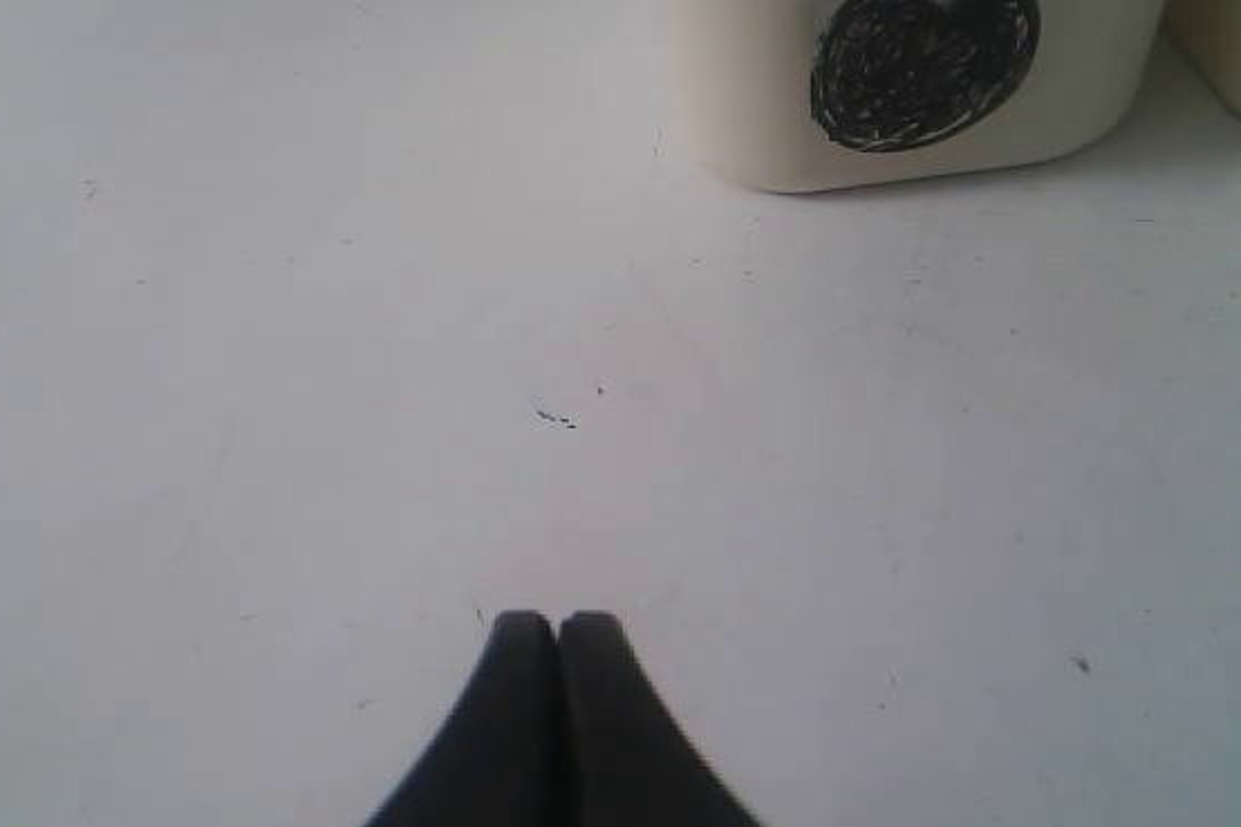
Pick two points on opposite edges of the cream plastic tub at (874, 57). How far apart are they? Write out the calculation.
True span ~ 14.6 cm
Opposite edges: (673, 50), (1148, 50)
Span in the image = 1148 - 673 = 475 px
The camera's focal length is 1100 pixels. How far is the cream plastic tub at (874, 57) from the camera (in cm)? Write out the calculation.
Depth = focal length * true span / span in the image = 1100 * 14.6 / 475 = 33.8 cm
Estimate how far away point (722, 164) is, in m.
0.388
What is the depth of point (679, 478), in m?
0.302
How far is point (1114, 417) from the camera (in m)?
0.295
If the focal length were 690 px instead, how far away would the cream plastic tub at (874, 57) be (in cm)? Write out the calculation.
Depth = focal length * true span / span in the image = 690 * 14.6 / 475 = 21.2 cm
